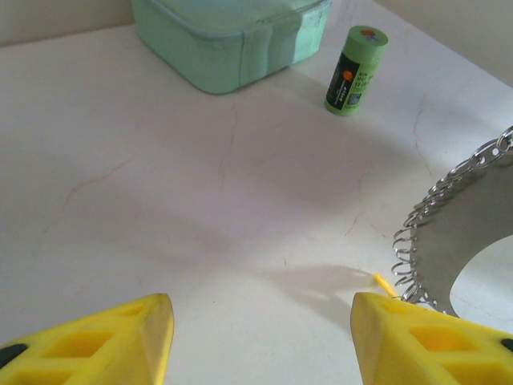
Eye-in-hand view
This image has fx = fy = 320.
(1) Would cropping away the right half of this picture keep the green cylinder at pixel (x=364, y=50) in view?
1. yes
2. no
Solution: 2. no
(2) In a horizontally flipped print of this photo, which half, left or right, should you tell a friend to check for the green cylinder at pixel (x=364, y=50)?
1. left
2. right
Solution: 1. left
